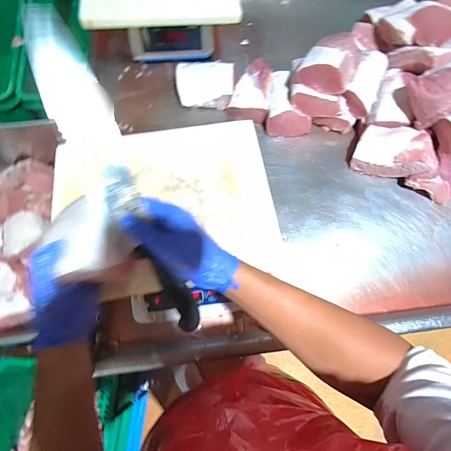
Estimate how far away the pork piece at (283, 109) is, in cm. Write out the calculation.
Opposite edges: (287, 70), (287, 137)
True size ≈ 18.0 cm
Apparent size = 137 - 70 = 67 px
Focal length ≈ 290 px
Distance = focal length · true size / apparent size = 290 · 18.0 / 67 = 77.9 cm
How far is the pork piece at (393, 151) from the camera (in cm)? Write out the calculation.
Opposite edges: (350, 159), (438, 163)
True size ≈ 21.7 cm
Apparent size = √((438 - 350)² + (163 - 159)²) = 88 px
Distance = focal length · true size / apparent size = 290 · 21.7 / 88 = 71.5 cm
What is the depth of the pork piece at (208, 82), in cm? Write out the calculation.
Opposite edges: (175, 85), (233, 85)
True size ≈ 15.9 cm
Apparent size = 233 - 175 = 58 px
Distance = focal length · true size / apparent size = 290 · 15.9 / 58 = 79.5 cm
